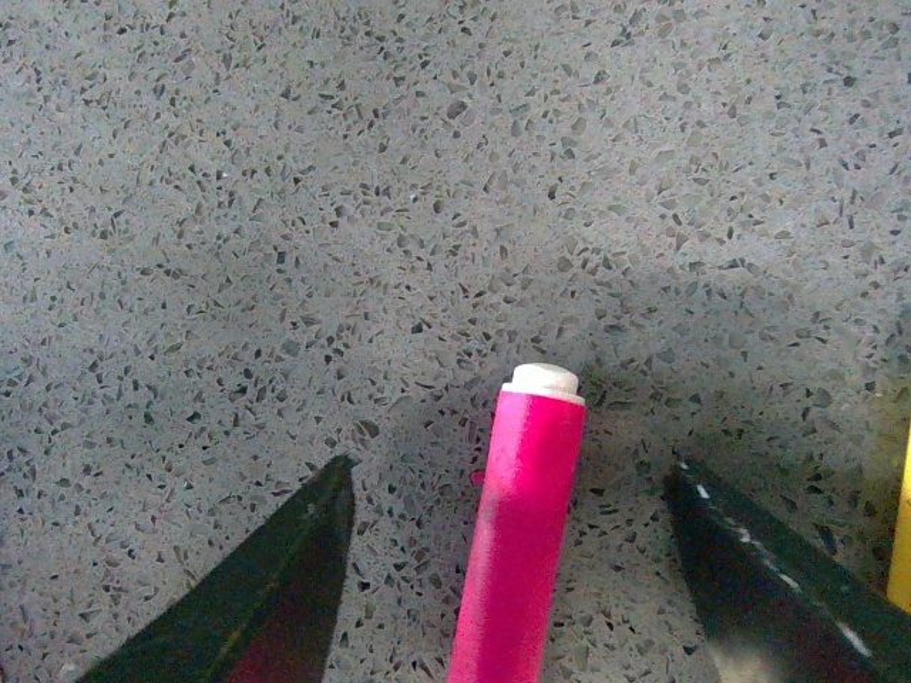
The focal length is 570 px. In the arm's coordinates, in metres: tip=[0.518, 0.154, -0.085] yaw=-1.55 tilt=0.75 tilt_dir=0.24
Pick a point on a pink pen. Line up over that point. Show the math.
Pink pen: at (501, 632)
Going straight down, the gripper lands at: (500, 475)
Error right in the image ≈ 0.002 m
Error up in the image ≈ -0.023 m
Image right, in the arm's axes = (cos(yaw), sin(yaw)) = (cos(-1.55), sin(-1.55)) = (0.021, -1.000)
Image up, in the arm's axes = (-sin(yaw), cos(yaw)) = (1.000, 0.021)
Move = error right × image right + error up × image up = 0.002 × (0.021, -1.000) + (-0.023) × (1.000, 0.021) = (-0.023, -0.002) m
New position = tip + move = (0.518, 0.154) + (-0.023, -0.002) = (0.495, 0.152) m
Distance to move = √((-0.023)² + (-0.002)²) = 0.023 m
Already lined up (within 0.02 m)? 0.023 ≥ 0.02, so no
